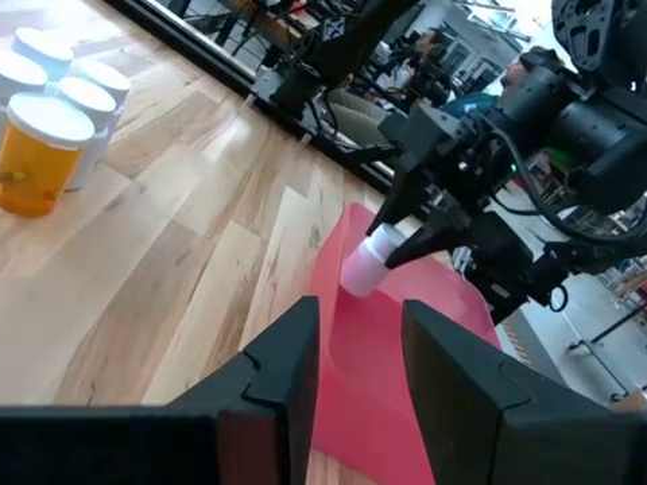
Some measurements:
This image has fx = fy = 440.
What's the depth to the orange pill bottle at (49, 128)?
0.251m.

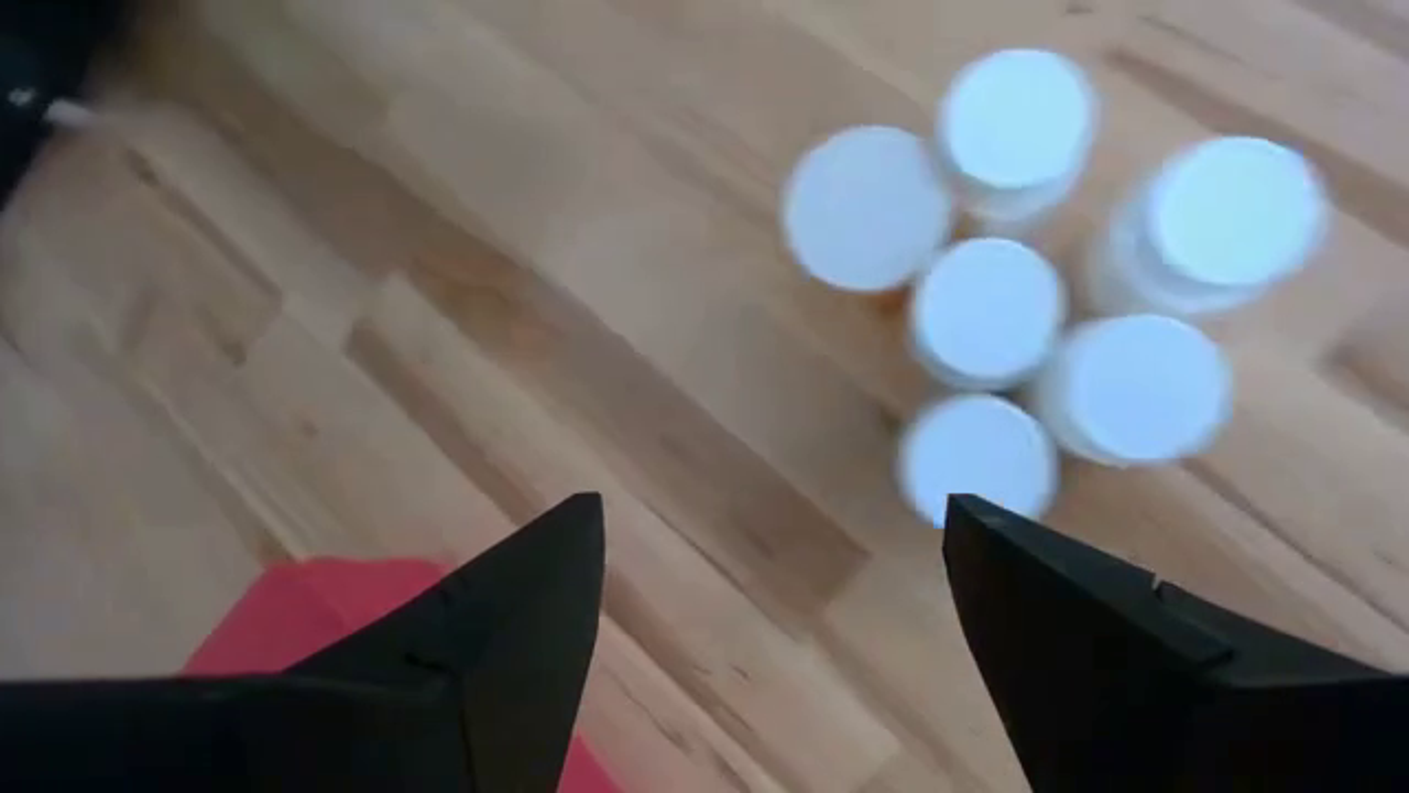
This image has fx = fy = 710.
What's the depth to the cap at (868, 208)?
0.193m.

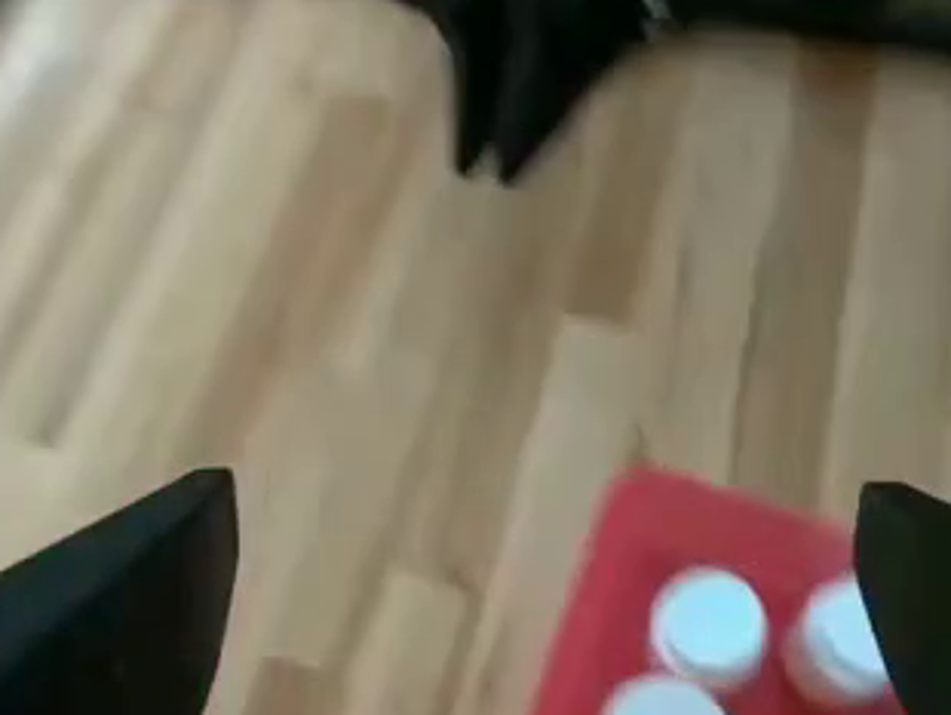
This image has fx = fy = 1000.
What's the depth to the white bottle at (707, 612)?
0.361m.

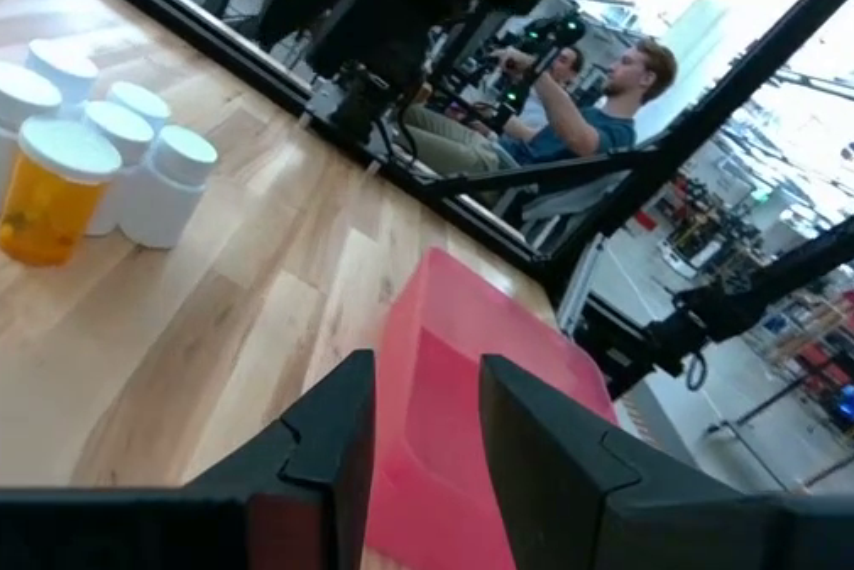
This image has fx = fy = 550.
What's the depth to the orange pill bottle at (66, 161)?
0.258m.

